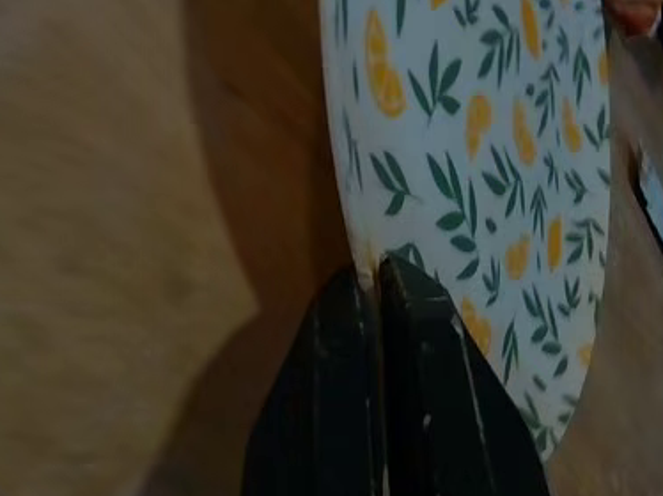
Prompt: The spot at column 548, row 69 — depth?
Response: 208 millimeters or so.

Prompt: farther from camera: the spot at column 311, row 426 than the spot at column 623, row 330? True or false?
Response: False.

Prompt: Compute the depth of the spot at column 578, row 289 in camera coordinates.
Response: Approximately 210 millimeters.

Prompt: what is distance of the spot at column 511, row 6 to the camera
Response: 188 millimeters or so.

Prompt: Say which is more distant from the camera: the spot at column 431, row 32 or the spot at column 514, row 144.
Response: The spot at column 514, row 144 is more distant.

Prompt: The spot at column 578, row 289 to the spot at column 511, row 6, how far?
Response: About 84 millimeters.

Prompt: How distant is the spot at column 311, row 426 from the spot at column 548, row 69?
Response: Roughly 165 millimeters in a straight line.

